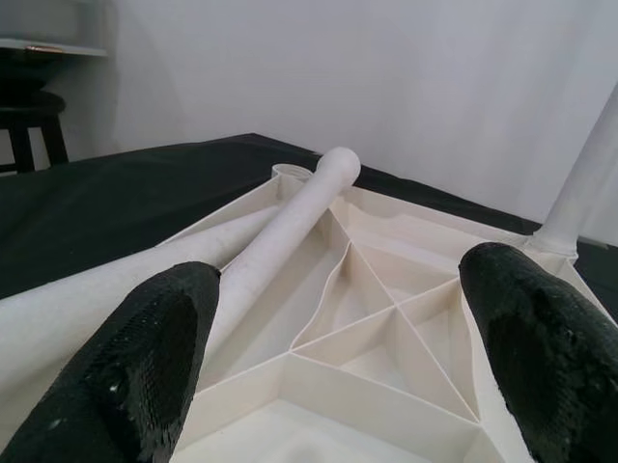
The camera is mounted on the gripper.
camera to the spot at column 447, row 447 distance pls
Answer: 19.2cm
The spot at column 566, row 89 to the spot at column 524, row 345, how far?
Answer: 63.2cm
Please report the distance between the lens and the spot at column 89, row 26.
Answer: 85.1cm
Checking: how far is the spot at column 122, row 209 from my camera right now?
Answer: 40.4cm
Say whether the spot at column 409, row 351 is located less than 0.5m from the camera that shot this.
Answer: Yes
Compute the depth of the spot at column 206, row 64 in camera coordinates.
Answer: 79.9cm
